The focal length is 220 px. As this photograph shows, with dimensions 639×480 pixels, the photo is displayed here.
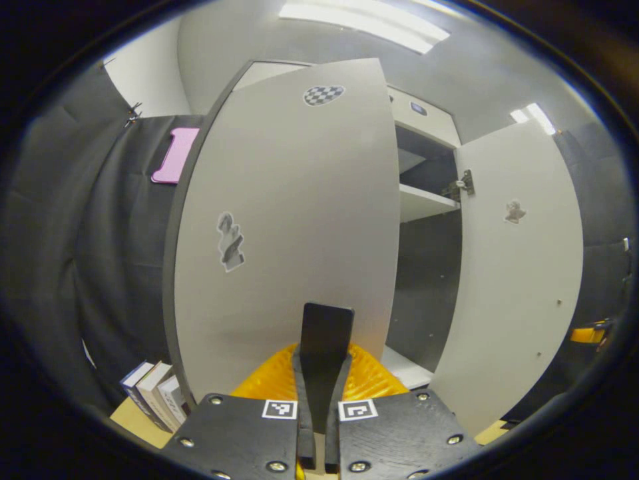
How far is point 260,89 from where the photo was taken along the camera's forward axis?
16.9 cm

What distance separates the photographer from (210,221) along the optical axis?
0.150 meters

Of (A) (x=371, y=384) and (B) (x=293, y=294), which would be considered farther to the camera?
(B) (x=293, y=294)

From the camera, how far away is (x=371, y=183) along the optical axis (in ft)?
0.512

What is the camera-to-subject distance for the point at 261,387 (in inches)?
2.88

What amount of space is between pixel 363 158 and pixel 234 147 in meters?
0.109

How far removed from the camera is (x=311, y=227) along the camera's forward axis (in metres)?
0.154

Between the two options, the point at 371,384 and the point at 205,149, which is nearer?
the point at 371,384

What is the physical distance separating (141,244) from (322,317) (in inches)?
25.75

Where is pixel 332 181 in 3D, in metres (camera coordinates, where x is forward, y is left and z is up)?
(0.156, -0.010, 0.051)

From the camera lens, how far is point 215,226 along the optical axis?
150 millimetres

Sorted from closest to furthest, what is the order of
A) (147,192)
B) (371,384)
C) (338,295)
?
(371,384), (338,295), (147,192)

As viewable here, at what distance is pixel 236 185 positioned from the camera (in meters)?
0.154

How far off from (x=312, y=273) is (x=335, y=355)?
0.215ft

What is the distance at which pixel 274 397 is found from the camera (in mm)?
67

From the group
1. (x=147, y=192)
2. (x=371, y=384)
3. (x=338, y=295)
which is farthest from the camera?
(x=147, y=192)

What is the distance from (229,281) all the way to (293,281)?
4.9 cm

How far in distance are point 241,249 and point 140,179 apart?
0.711 m

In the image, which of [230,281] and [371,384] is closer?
[371,384]

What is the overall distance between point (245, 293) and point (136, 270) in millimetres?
570

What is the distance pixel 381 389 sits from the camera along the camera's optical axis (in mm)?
71

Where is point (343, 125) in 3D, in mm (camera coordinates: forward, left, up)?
(159, -21, 112)

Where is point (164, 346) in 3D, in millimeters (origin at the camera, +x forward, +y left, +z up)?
(436, 466, -362)
